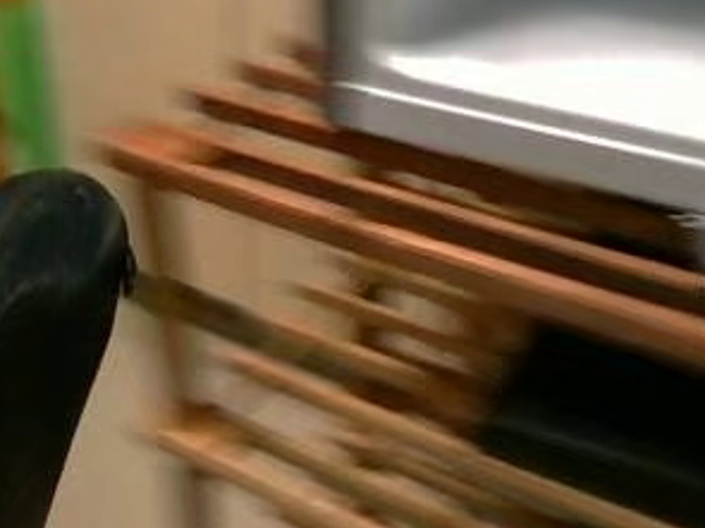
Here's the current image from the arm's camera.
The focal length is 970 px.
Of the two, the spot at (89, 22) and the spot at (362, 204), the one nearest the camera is the spot at (362, 204).
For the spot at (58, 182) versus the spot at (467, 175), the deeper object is the spot at (467, 175).
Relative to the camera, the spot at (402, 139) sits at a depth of 43.1 centimeters.
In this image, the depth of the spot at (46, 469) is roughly 8.4 centimeters.
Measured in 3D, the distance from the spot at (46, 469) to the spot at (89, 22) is 94.1 centimeters.
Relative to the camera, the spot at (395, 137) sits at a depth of 43.1 centimeters.
